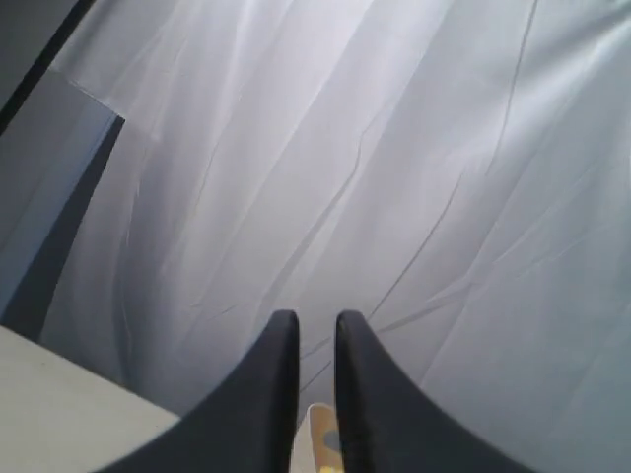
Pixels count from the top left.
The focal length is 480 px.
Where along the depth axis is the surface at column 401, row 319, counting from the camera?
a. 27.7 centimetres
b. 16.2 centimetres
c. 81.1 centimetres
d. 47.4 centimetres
c
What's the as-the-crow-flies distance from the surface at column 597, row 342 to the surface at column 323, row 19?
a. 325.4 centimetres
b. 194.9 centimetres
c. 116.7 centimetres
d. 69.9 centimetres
d
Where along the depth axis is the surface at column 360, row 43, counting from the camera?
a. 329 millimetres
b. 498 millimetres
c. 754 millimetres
c
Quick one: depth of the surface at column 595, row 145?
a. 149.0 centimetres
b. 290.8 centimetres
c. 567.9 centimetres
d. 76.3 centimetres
d
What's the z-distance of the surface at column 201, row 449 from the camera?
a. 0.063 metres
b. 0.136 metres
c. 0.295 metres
a
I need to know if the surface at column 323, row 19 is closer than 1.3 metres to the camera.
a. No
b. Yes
b
